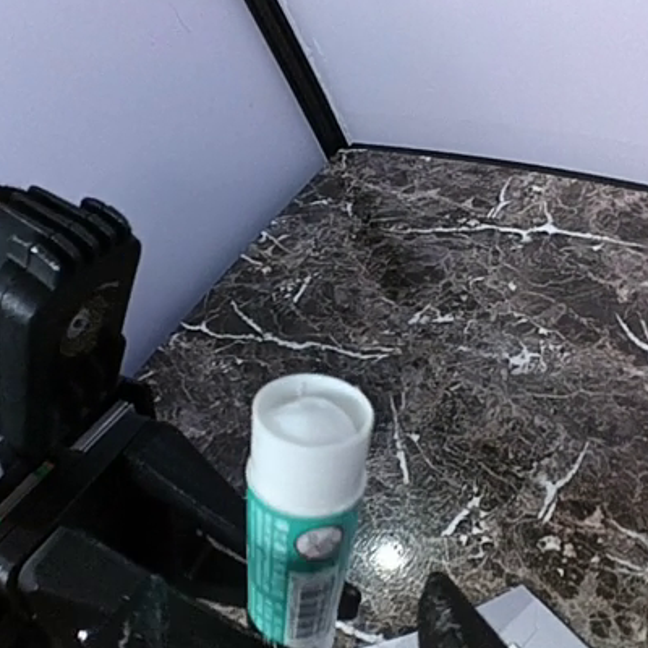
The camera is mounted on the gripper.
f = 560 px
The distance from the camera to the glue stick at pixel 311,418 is 10 centimeters.
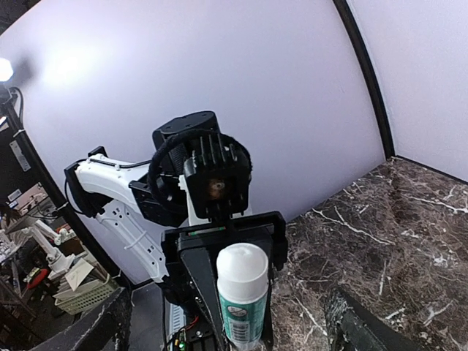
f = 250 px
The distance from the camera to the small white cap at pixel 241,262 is 10 centimeters.
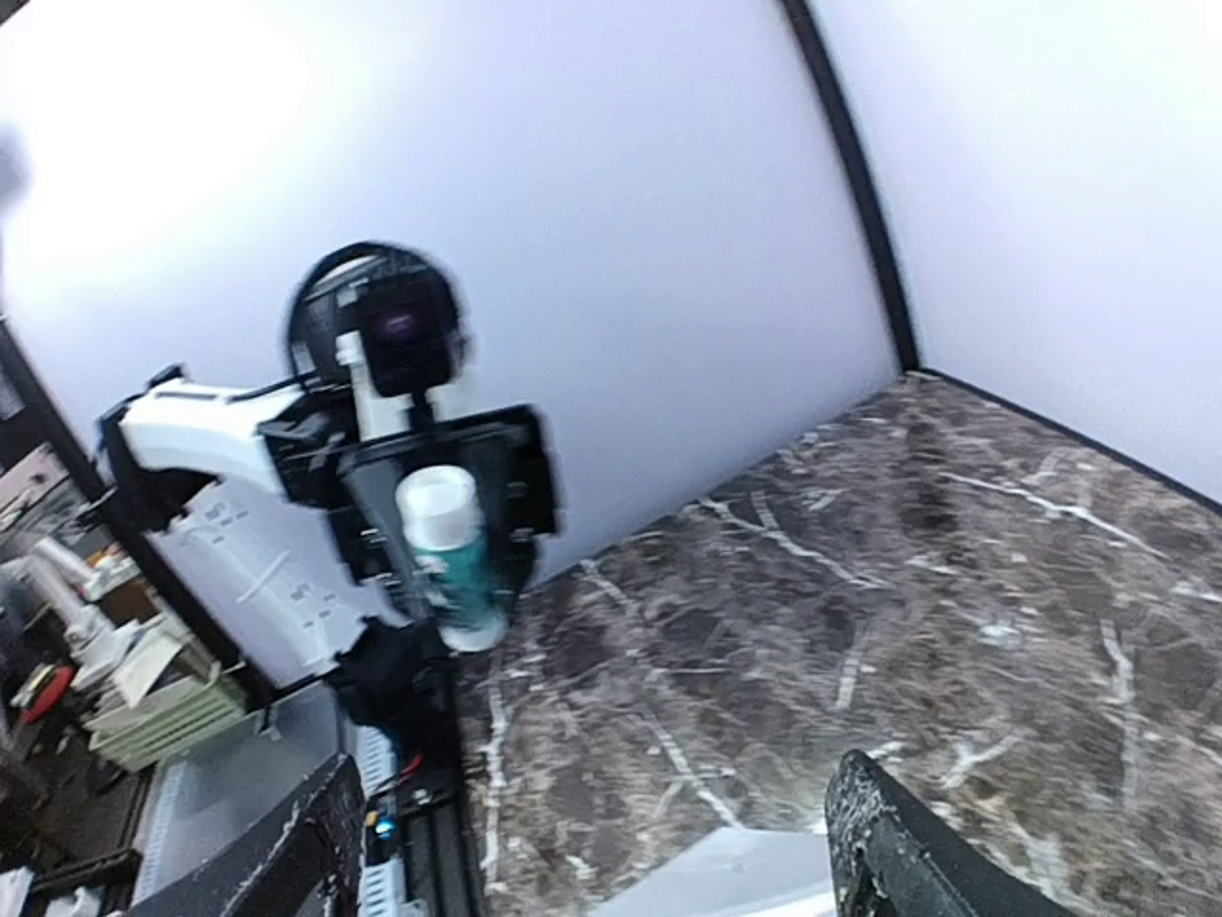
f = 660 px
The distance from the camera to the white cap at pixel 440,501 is 20 centimeters.
